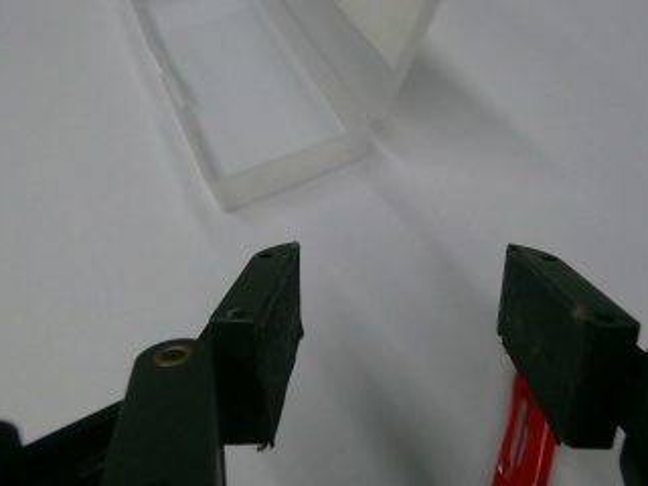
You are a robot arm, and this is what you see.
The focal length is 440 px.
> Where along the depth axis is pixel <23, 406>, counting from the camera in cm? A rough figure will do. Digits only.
16
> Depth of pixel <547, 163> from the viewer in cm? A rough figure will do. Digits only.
19
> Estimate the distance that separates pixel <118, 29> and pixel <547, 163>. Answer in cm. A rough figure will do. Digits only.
25
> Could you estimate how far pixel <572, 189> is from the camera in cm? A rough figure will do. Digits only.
18
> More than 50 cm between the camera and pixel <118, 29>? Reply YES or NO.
NO.
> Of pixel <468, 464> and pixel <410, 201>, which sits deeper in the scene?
pixel <410, 201>
